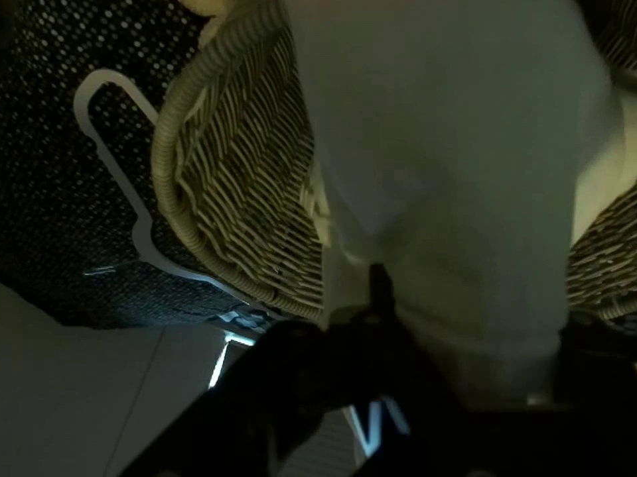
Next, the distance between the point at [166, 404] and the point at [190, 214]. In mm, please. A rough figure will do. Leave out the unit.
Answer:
798
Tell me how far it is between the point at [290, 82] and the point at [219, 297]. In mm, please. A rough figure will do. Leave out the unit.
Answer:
388
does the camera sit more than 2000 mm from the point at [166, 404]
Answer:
No.
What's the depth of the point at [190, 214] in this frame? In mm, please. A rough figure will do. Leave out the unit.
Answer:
249
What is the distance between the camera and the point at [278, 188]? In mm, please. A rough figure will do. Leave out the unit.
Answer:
328
